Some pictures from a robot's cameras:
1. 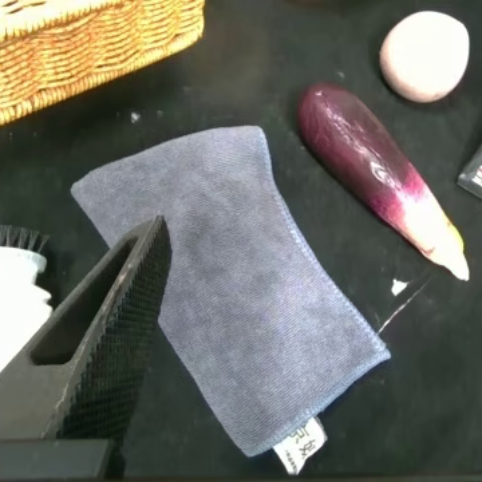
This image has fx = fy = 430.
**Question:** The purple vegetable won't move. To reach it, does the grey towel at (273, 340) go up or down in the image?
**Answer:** up

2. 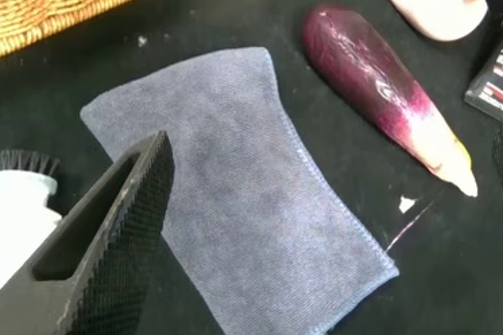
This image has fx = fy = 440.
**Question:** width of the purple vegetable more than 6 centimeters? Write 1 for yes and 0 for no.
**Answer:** 0

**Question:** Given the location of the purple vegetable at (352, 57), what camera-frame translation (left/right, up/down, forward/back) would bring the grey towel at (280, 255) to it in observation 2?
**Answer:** right by 4.5 centimeters; up by 11.8 centimeters; forward by 4.9 centimeters

